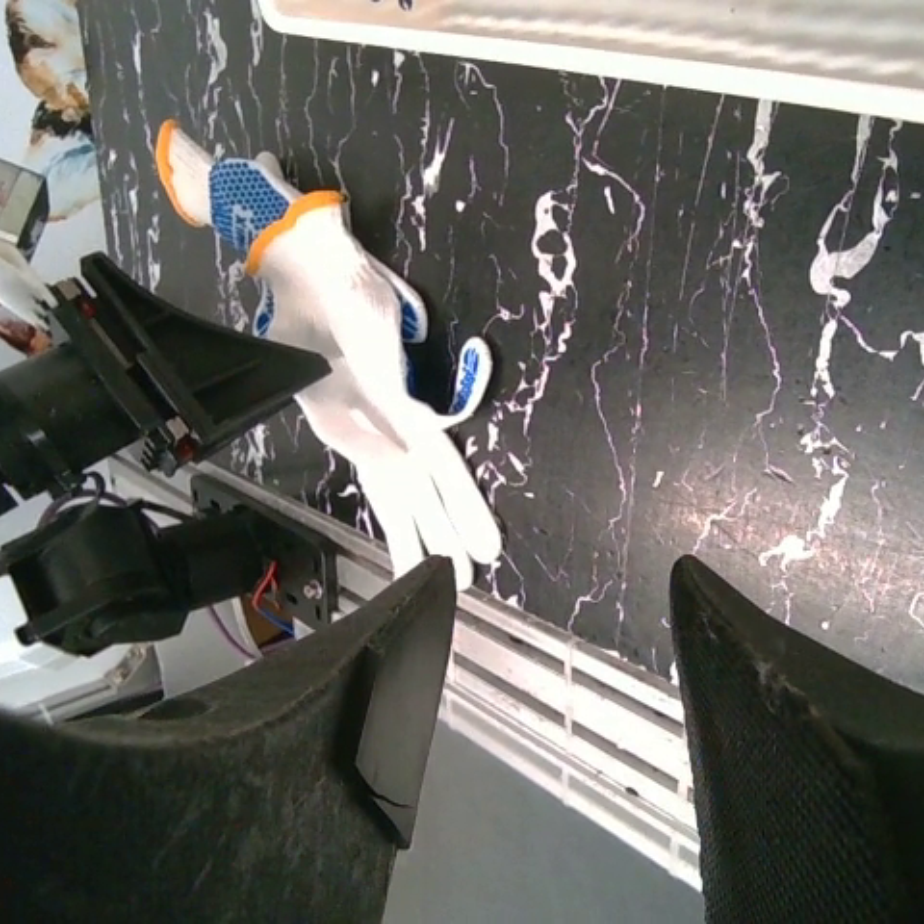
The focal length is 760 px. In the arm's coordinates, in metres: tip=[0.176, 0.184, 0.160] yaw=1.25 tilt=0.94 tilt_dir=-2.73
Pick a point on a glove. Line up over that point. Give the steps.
Glove: pixel (335, 303)
Where the gripper would land: (860, 458)
Gap right in the picture ≈ -0.279 m
Gap up in the picture ≈ 0.048 m
Picture right, in the arm's axes = (cos(yaw), sin(yaw)) = (cos(1.25), sin(1.25)) = (0.315, 0.949)
Picture up, in the arm's axes = (-sin(yaw), cos(yaw)) = (-0.949, 0.315)
Move = gap right · picture right + gap up · picture up = -0.279 · (0.315, 0.949) + 0.048 · (-0.949, 0.315) = (-0.133, -0.250) m
Target = tip + move = (0.176, 0.184) + (-0.133, -0.250) = (0.043, -0.066) m
Length of the move = √((-0.133)² + (-0.250)²) = 0.283 m
Lined up before moving (within 0.02 m)? 0.283 ≥ 0.02, so no
